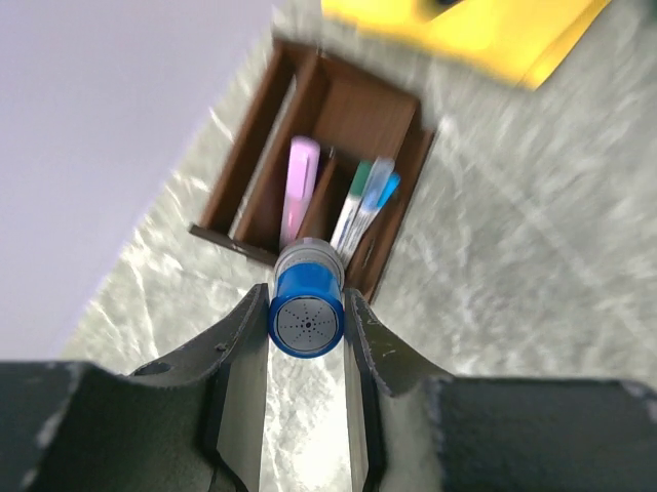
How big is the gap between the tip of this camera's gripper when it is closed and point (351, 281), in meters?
0.214

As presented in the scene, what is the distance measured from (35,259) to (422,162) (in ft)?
1.374

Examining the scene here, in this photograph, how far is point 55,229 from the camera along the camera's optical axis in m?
0.421

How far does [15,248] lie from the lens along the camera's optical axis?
394mm

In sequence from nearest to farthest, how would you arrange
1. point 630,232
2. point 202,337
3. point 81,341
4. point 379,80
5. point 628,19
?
point 202,337 < point 379,80 < point 630,232 < point 628,19 < point 81,341

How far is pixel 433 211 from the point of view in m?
0.416

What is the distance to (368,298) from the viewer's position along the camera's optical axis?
40.1cm

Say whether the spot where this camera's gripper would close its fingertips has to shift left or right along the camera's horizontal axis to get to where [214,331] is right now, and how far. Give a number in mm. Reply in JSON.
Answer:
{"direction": "left", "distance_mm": 22}

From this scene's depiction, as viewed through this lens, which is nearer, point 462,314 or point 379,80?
point 379,80

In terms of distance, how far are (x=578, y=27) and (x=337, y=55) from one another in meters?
0.254

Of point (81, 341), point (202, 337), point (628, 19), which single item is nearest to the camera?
point (202, 337)

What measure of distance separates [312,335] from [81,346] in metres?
0.477

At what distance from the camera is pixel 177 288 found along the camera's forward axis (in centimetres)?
47.8

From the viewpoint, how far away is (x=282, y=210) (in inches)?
14.27

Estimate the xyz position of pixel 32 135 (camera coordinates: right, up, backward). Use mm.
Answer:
(-263, 101, -355)

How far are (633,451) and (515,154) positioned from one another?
426 millimetres

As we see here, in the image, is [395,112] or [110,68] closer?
[395,112]

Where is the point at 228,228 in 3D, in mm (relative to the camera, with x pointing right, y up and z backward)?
(-86, 18, -351)

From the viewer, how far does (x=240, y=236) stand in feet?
1.047

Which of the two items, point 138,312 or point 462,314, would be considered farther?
point 138,312

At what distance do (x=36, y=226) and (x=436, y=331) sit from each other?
414 mm

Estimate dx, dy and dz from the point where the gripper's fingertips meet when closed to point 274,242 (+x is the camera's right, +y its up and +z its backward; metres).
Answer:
(-0.042, 0.023, -0.221)

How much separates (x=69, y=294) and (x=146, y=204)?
0.141 meters

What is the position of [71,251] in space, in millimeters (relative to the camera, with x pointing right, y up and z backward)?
(-289, -3, -450)

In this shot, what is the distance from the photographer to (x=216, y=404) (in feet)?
0.229

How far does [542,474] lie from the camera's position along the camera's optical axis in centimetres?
3.0

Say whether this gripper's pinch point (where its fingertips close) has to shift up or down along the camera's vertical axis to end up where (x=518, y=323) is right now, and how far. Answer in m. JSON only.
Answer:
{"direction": "down", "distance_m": 0.053}
